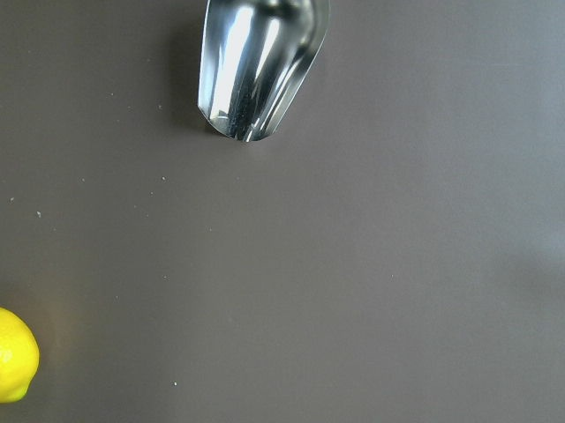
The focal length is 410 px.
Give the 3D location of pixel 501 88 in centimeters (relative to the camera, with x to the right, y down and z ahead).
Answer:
(19.3, -10.8, 36.1)

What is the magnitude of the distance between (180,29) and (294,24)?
0.337 ft

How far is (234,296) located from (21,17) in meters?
0.31

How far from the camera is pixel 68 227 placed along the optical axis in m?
0.36

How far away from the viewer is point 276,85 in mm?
337

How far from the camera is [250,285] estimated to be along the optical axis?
1.180 ft

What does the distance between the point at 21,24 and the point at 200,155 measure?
19.7 centimetres

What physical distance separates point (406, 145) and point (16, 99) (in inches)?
13.66

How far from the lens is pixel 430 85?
1.182ft

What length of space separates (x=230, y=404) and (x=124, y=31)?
343mm

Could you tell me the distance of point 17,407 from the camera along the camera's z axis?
14.13 inches

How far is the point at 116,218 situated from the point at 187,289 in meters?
0.09

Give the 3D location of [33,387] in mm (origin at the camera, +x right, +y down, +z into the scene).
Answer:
(-221, 157, 359)

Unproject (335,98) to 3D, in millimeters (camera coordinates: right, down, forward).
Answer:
(45, -99, 360)

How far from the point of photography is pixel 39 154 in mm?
359

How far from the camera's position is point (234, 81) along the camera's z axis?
1.123ft

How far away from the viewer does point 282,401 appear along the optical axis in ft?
1.18

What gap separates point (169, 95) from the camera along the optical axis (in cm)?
36.0
